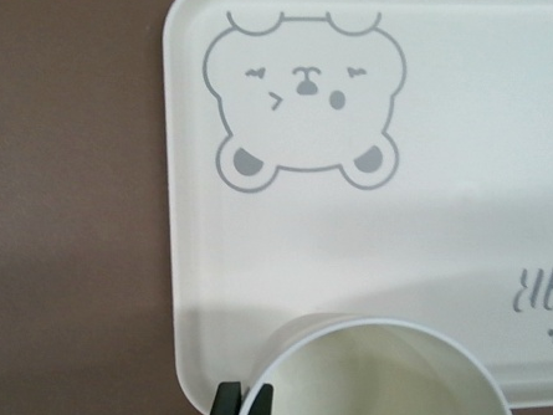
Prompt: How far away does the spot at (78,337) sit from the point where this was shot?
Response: 23.9 cm

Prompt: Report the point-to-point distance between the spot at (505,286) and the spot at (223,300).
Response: 15.1 cm

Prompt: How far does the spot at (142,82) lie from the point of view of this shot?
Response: 24.6 cm

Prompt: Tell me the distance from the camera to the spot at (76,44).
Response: 24.4 cm

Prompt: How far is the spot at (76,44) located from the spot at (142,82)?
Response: 3.7 cm

